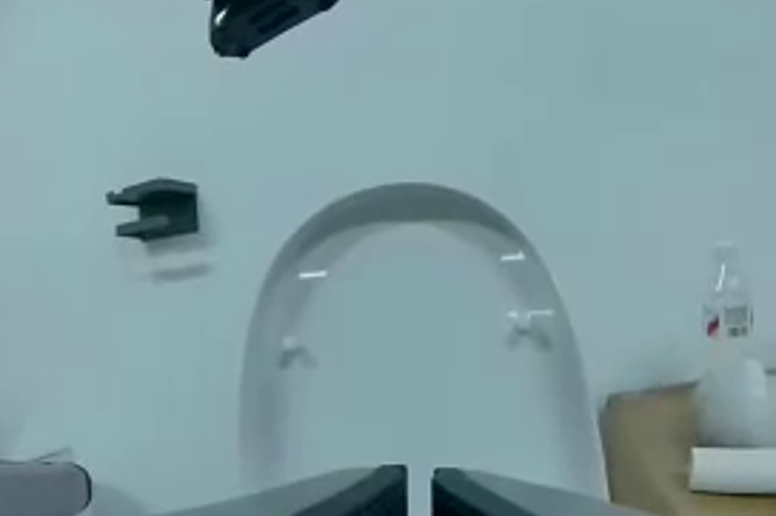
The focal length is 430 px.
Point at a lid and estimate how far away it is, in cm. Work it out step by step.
Pixel: (409, 326)
Endpoints: (248, 331), (576, 339)
Span in pixels = sqrt((576 - 248)^2 + (339 - 331)^2) = 328 px
Actual span: about 34.6 cm
Depth = focal length * actual span / span in pixels = 430 * 34.6 / 328 = 45.4 cm
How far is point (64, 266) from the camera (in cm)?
89.7
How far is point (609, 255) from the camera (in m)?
0.629
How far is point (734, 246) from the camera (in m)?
0.491
